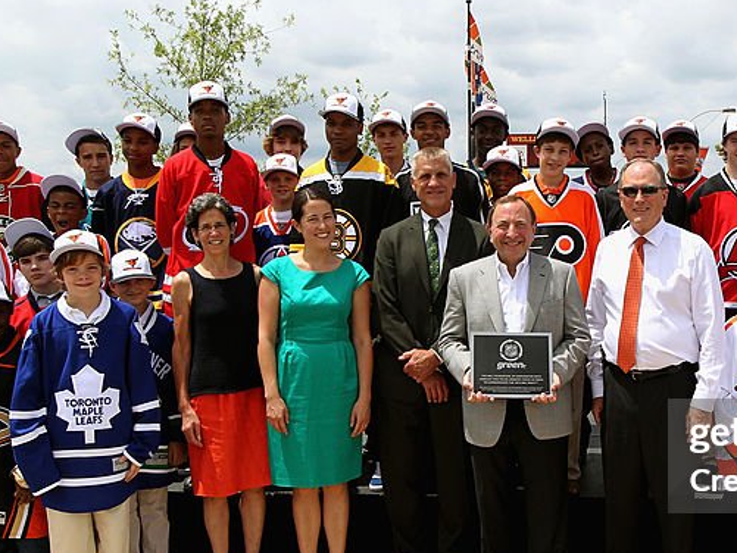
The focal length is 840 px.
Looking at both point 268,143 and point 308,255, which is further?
point 268,143

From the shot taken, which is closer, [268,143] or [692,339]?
[692,339]

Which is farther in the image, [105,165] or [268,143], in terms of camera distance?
[268,143]

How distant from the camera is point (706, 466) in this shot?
3.89 m

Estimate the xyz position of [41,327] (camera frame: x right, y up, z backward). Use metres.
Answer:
(-1.51, -0.24, -4.32)

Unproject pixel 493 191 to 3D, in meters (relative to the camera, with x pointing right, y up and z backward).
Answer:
(0.88, 0.59, -5.82)

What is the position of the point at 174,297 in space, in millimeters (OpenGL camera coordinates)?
(-966, -112, -4561)

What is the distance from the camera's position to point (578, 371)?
13.8 ft

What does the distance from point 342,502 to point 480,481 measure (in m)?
0.79

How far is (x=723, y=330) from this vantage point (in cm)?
385

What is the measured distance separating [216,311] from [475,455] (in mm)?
1506

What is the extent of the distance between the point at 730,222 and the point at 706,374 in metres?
1.48

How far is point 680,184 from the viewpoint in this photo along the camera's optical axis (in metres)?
5.63

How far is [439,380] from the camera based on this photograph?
14.4 ft

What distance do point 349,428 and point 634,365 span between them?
1.53 metres

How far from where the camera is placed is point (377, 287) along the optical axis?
4.56 meters

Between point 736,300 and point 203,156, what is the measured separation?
3601 mm

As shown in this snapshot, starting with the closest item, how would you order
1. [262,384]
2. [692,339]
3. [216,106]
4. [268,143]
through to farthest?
[692,339] → [262,384] → [216,106] → [268,143]

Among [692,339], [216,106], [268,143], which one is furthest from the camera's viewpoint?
[268,143]

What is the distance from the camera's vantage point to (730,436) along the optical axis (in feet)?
12.5

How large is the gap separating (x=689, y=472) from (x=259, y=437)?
2.22 meters

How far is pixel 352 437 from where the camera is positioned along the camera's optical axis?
451cm

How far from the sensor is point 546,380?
389cm
